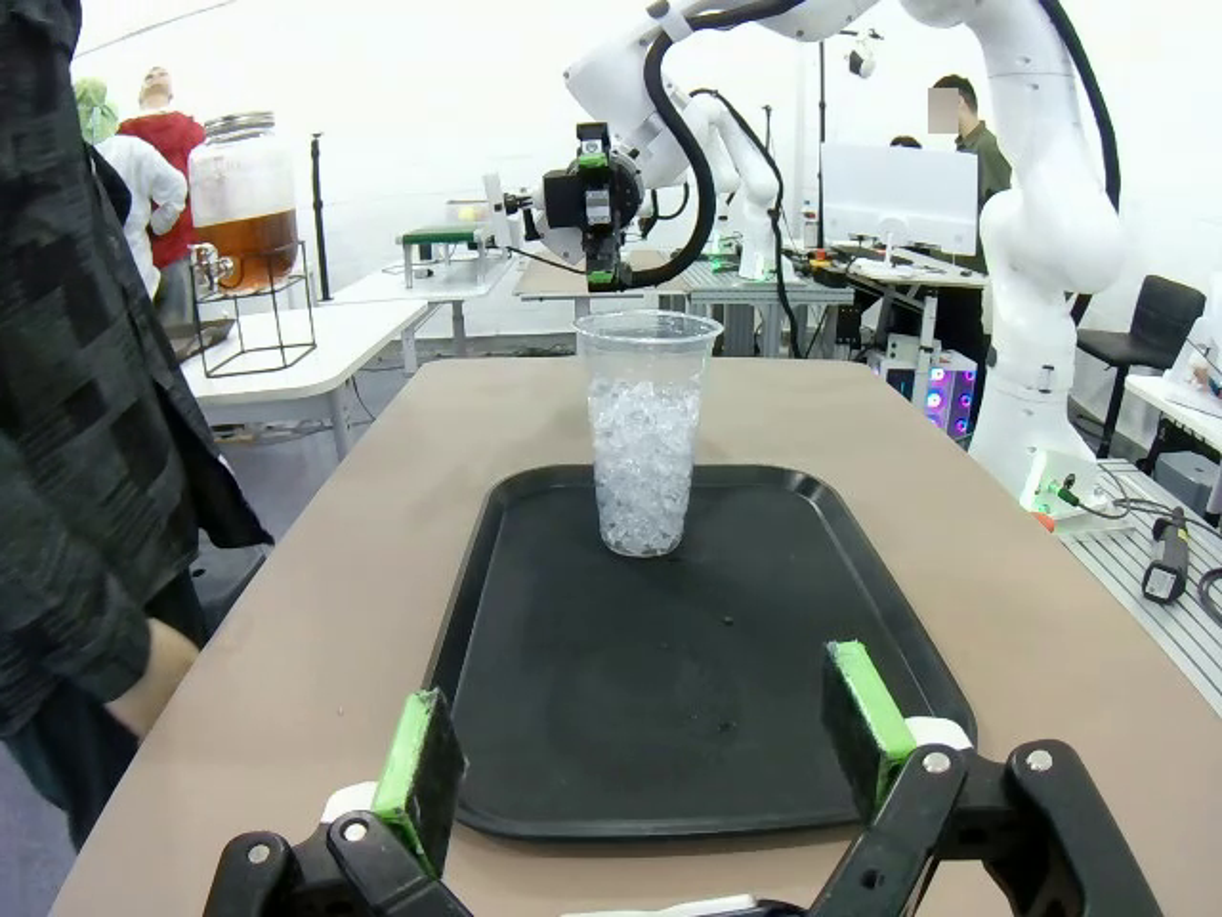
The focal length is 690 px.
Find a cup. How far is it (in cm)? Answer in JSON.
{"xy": [644, 461], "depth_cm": 41.8}
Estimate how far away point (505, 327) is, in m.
3.739
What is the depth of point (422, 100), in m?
3.071
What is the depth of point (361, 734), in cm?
30.8
